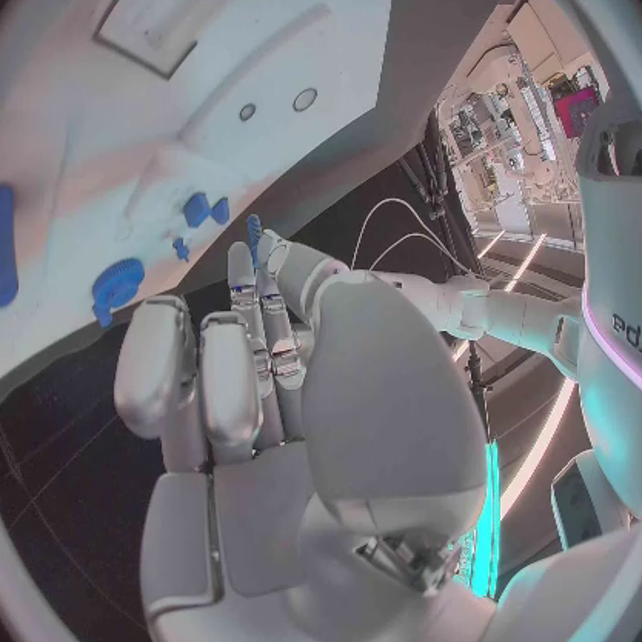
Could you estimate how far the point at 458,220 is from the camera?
approx. 126.6 cm
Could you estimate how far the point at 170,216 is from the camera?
approx. 15.4 cm
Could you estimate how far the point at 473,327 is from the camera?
approx. 38.3 cm
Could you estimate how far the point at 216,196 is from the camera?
approx. 18.0 cm
